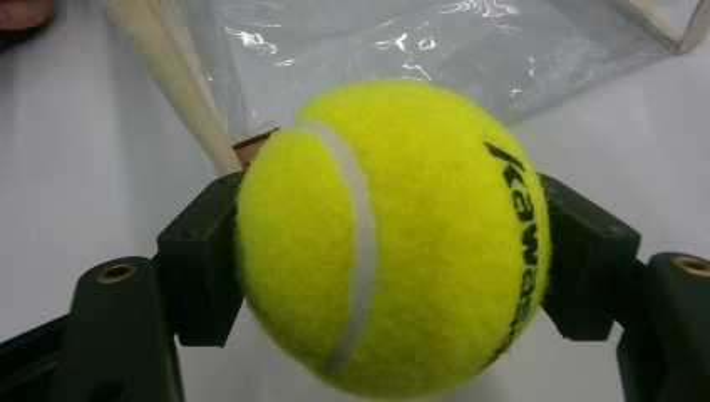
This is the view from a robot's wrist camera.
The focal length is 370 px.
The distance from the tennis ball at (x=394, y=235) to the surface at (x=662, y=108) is 8.0in.
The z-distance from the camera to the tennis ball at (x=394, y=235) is 1.9in.
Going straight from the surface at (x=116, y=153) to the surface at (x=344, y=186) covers 7.9in.
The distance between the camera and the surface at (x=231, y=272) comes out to 2.9in.
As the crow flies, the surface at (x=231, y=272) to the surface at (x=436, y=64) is 7.0in.
